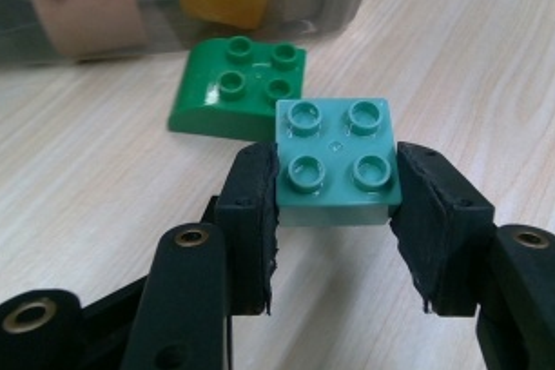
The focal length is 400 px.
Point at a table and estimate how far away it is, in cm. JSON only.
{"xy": [554, 75], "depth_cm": 18.1}
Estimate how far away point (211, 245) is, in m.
0.07
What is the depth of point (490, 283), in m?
0.07
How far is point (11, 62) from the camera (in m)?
0.15
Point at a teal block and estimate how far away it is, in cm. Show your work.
Location: (336, 158)
Endpoints: (338, 98), (338, 223)
Span in the image = 223 - 98 = 125 px
True span ≈ 3.1 cm
Depth = focal length * true span / span in the image = 400 * 3.1 / 125 = 9.9 cm
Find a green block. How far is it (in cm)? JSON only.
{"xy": [236, 89], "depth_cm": 13.0}
